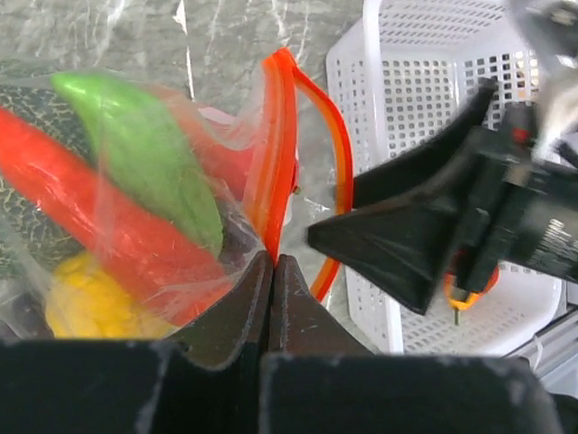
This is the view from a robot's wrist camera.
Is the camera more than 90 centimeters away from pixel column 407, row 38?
no
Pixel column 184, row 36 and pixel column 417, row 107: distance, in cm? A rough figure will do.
27
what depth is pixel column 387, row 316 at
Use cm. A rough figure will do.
37
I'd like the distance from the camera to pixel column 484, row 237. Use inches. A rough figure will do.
9
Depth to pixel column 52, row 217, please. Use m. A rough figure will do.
0.23
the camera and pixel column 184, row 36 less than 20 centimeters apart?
no
